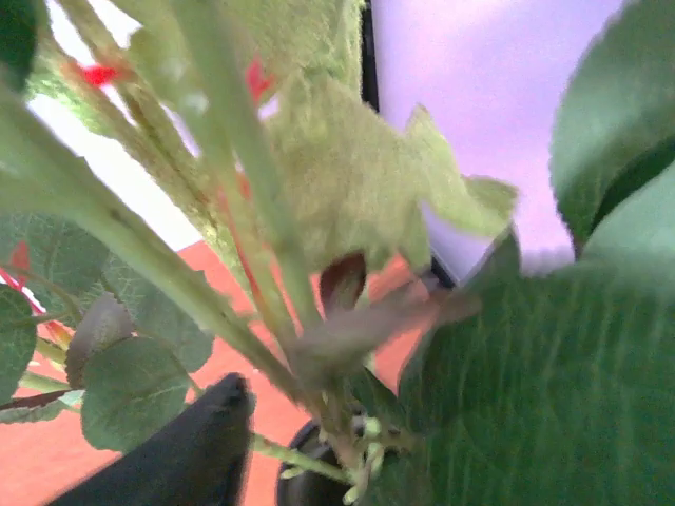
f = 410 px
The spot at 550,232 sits 12.5 inches from the camera.
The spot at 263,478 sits 14.7 inches from the camera.
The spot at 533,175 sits 12.2 inches from the camera.
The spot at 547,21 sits 9.6 inches from the camera.
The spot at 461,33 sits 12.6 inches from the camera.
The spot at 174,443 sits 2.5 inches from the camera.
